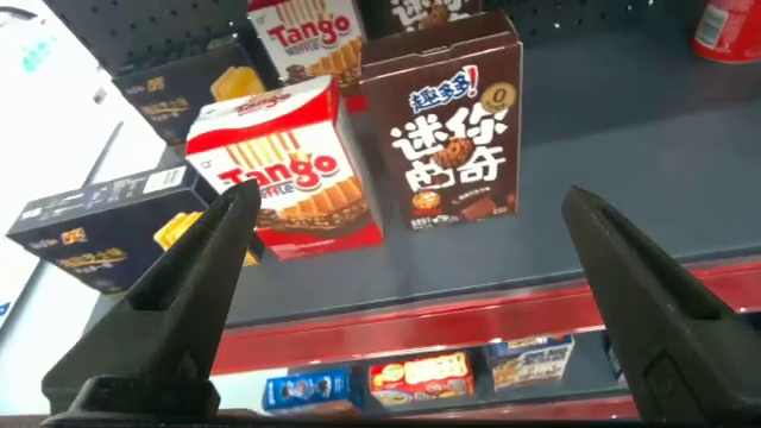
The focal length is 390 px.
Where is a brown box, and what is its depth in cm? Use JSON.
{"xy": [442, 71], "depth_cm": 21.5}
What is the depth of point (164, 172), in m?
0.282
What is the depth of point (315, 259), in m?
0.334
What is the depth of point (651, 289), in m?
0.085
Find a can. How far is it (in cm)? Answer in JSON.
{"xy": [728, 35], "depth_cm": 34.0}
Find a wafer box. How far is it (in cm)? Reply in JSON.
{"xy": [274, 137], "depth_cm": 23.1}
